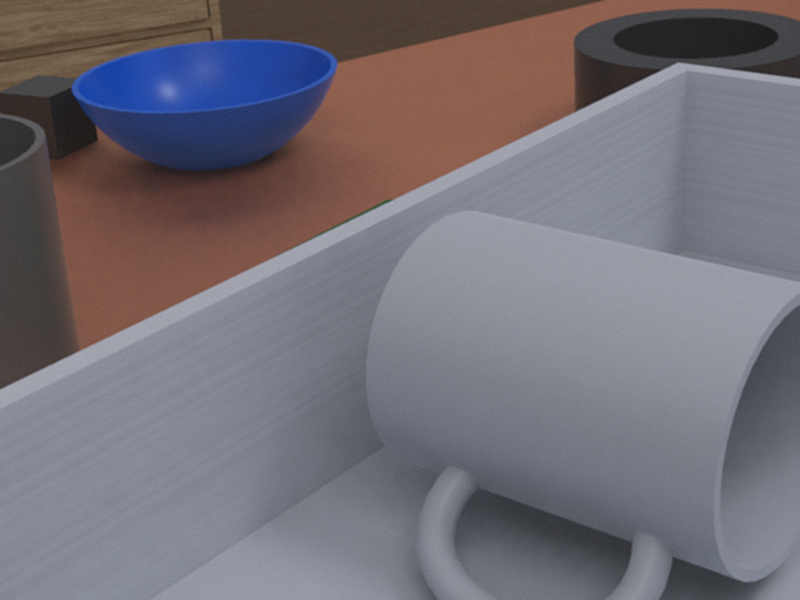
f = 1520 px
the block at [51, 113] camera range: 75 cm
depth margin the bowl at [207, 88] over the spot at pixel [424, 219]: 33 cm
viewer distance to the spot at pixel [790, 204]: 56 cm
